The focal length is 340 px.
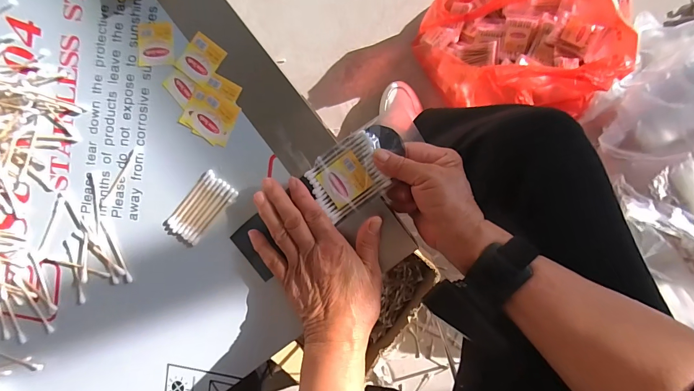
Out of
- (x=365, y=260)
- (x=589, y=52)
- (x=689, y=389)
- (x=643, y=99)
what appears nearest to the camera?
(x=689, y=389)

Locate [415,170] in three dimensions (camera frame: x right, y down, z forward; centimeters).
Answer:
(6.1, -2.1, 29.4)

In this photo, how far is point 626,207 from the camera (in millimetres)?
491

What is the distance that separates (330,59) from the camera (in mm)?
791

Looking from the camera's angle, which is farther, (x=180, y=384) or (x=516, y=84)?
(x=516, y=84)

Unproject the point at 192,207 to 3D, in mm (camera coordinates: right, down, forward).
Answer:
(-160, 13, 350)

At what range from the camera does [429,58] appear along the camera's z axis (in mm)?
719

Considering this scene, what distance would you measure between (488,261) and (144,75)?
381 mm

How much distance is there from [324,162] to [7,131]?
34.7 centimetres

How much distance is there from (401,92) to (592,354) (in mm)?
606

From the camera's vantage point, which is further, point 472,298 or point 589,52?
point 589,52

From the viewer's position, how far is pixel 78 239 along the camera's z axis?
1.203ft

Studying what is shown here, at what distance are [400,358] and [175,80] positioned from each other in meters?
0.715

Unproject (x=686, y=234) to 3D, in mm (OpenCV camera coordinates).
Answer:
(473, 54, 464)

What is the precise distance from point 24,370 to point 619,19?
979 mm

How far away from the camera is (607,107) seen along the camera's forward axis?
64.7 centimetres

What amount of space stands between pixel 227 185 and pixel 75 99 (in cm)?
19.4

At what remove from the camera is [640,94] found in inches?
21.70

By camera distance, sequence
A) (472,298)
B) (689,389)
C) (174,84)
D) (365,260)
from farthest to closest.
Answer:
(174,84), (365,260), (472,298), (689,389)

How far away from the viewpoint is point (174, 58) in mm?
350

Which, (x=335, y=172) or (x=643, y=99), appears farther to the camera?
(x=643, y=99)

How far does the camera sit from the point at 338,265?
29.8 centimetres

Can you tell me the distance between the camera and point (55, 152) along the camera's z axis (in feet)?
1.206
